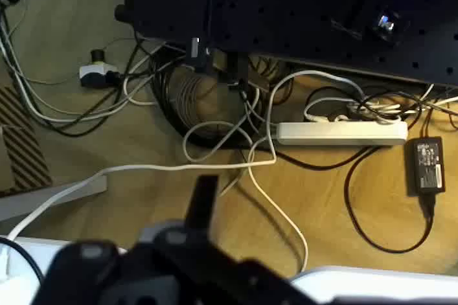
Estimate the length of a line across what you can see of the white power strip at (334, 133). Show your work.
Actual size ≈ 29.8 cm
Edge pixels: (277, 133), (407, 133)
Apparent size = 407 - 277 = 130 px
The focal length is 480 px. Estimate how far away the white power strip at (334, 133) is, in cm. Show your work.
Distance from the camera = focal length × actual size / apparent size = 480 × 29.8 / 130 = 110.0 cm
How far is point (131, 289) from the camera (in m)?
0.11
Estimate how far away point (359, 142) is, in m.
1.13
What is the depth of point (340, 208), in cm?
118.0
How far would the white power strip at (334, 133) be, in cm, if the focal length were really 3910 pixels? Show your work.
Distance from the camera = focal length × actual size / apparent size = 3910 × 29.8 / 130 = 896.3 cm
